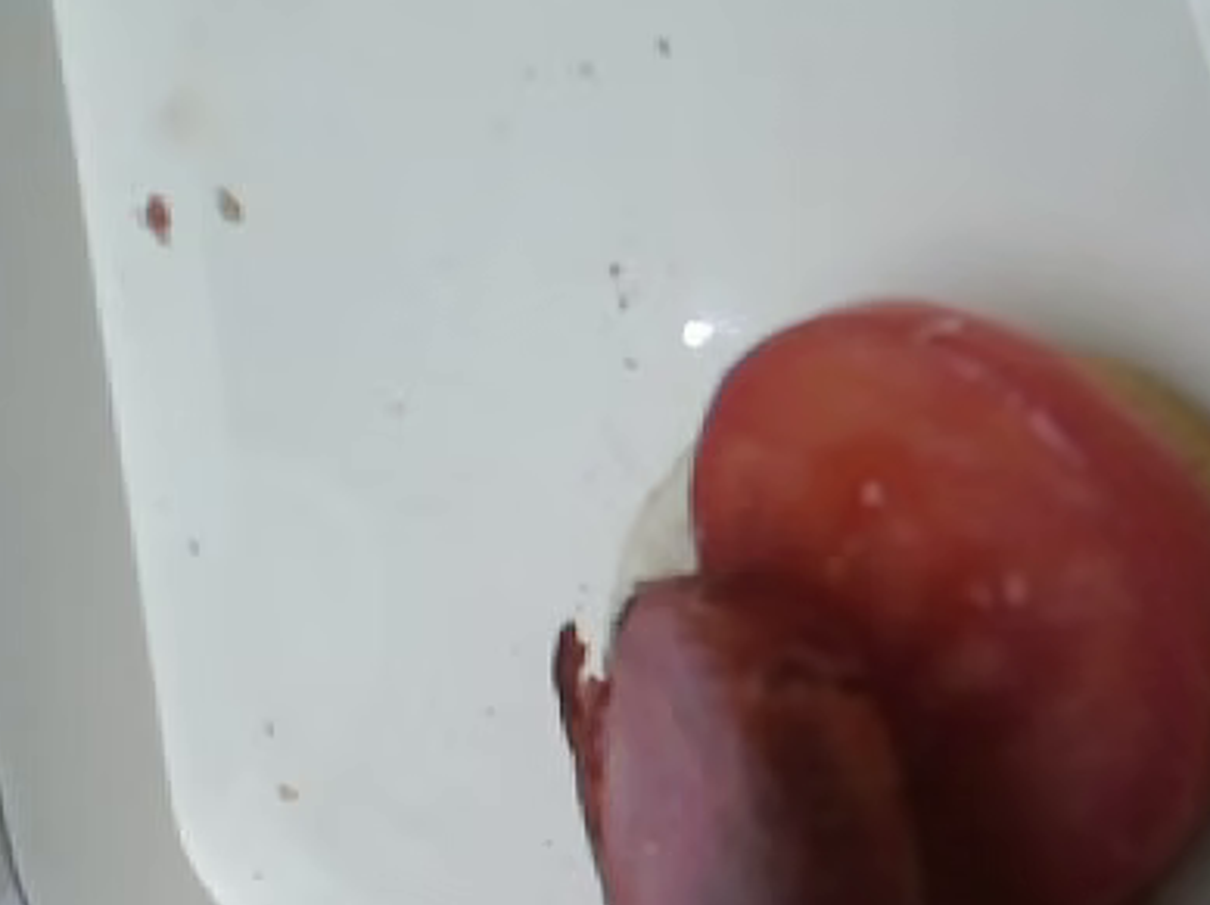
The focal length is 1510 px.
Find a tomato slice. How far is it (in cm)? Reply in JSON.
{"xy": [912, 464], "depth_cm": 12.5}
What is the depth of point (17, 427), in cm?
22.1
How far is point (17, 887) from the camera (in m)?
0.250
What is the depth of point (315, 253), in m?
0.192
